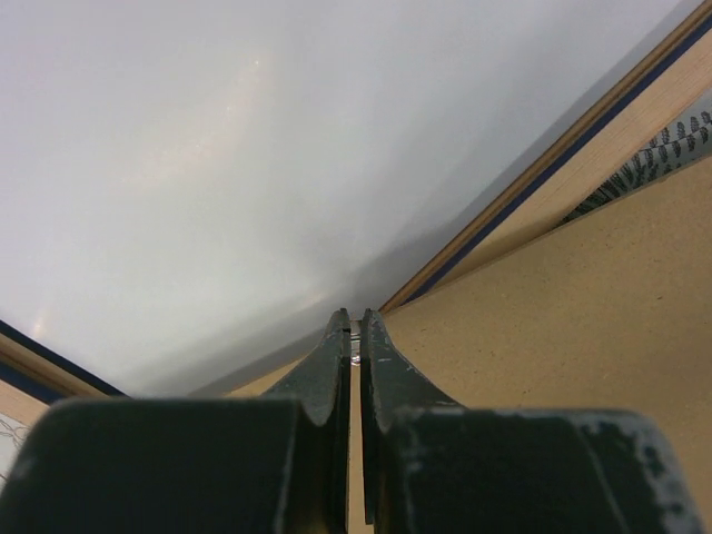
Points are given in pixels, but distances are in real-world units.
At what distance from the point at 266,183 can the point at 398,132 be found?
51mm

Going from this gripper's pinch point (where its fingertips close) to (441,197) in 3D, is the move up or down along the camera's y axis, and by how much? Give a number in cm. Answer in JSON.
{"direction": "up", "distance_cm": 4.6}

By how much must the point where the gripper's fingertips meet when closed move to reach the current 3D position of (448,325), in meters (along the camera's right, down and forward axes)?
(0.034, 0.001, 0.011)

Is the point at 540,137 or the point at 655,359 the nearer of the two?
the point at 540,137

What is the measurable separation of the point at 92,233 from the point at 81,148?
3.1 centimetres

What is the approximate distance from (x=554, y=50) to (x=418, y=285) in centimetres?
9.3

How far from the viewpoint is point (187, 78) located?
143 millimetres

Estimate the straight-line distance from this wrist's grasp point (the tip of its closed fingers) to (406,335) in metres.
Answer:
0.022

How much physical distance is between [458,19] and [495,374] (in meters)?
0.127

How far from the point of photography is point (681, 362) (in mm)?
181

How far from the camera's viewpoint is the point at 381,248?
0.559 ft

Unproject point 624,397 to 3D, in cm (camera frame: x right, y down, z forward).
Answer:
(11.1, 5.5, 18.4)

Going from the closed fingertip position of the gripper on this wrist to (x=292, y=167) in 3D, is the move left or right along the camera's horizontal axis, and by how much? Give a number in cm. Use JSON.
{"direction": "left", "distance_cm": 2.3}

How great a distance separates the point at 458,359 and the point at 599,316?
0.185 ft

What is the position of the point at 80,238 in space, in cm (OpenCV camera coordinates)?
(-10.6, -1.1, 16.2)

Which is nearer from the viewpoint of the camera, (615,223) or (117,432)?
(117,432)

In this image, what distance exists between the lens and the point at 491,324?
16.2 centimetres

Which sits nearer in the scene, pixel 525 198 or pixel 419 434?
pixel 419 434

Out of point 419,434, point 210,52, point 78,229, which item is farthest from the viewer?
point 78,229

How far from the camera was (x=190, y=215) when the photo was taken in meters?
0.161

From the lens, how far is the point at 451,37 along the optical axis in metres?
0.143

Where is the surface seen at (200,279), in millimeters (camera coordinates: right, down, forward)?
(-64, 5, 171)

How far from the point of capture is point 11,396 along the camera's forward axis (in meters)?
0.167

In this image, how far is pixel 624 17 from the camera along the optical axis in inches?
5.62

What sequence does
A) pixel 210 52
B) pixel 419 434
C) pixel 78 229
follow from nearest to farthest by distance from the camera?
pixel 419 434 < pixel 210 52 < pixel 78 229

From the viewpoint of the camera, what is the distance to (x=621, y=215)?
5.93 inches

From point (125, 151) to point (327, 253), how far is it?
80 mm
